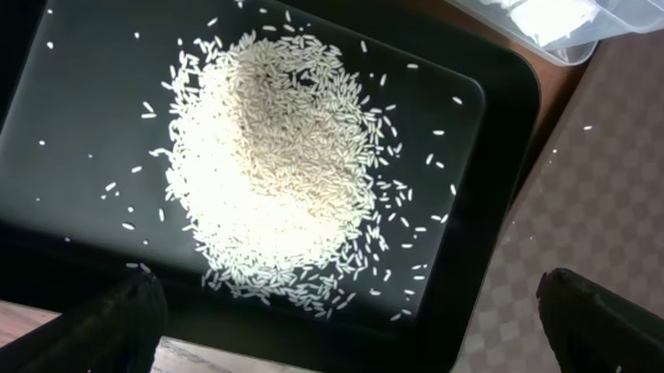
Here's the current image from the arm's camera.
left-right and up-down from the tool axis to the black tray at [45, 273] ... left by 15.3 centimetres; down by 7.3 centimetres
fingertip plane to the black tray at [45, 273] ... 8.3 centimetres
